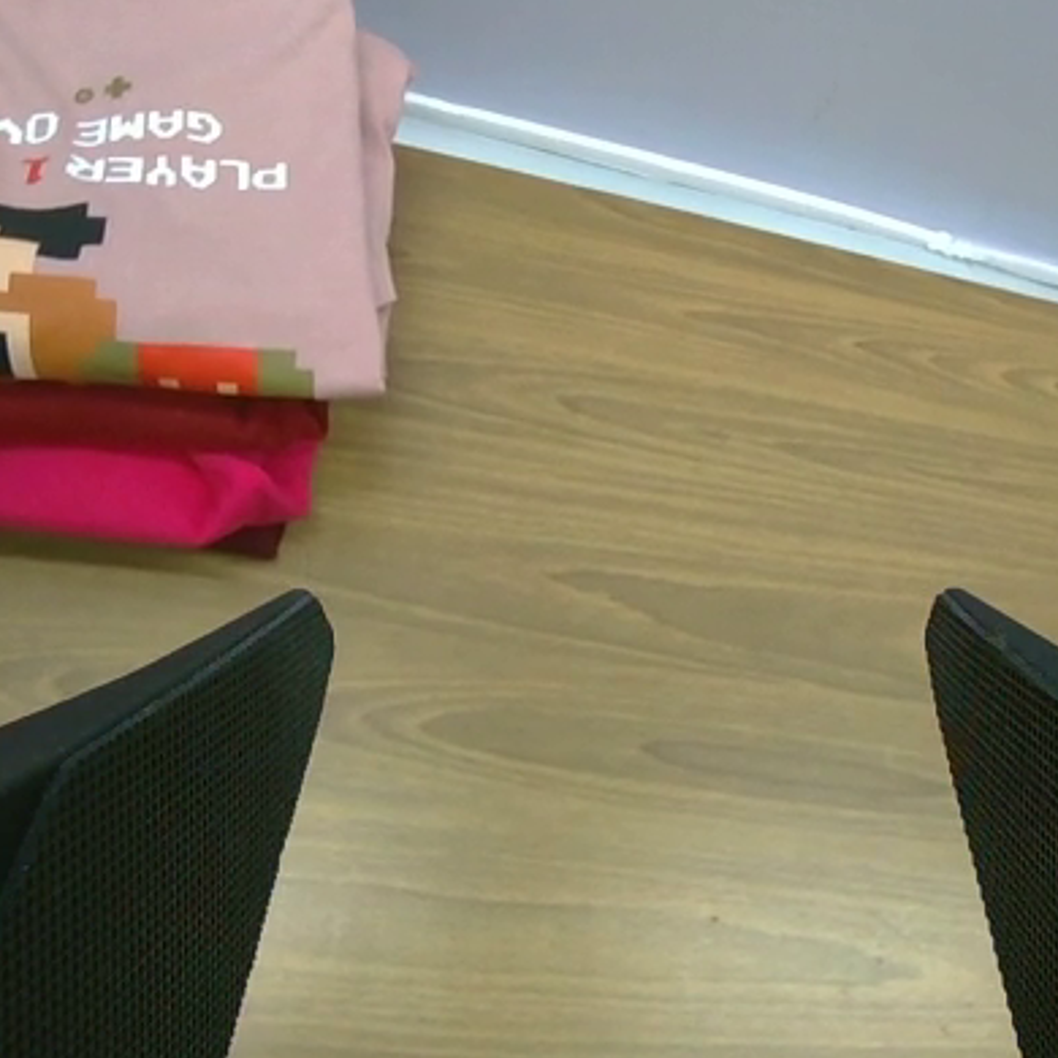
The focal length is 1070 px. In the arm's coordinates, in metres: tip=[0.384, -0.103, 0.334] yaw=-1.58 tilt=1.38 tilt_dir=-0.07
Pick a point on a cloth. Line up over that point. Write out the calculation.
Cloth: pixel (82, 166)
Where the gripper would land: (436, 902)
Offset right in the image ≈ -0.164 m
Offset up in the image ≈ 0.240 m
Image right, in the arm's axes = (cos(yaw), sin(yaw)) = (cos(-1.58), sin(-1.58)) = (-0.009, -1.000)
Image up, in the arm's axes = (-sin(yaw), cos(yaw)) = (1.000, -0.009)
Move = offset right * image right + offset up * image up = -0.164 * (-0.009, -1.000) + 0.240 * (1.000, -0.009) = (0.241, 0.162) m
New position = tip + move = (0.384, -0.103) + (0.241, 0.162) = (0.625, 0.059) m
Length of the move = sqrt(0.241^2 + 0.162^2) = 0.290 m
Lined up before the move (within 0.02 m)? 0.290 >= 0.02, so no
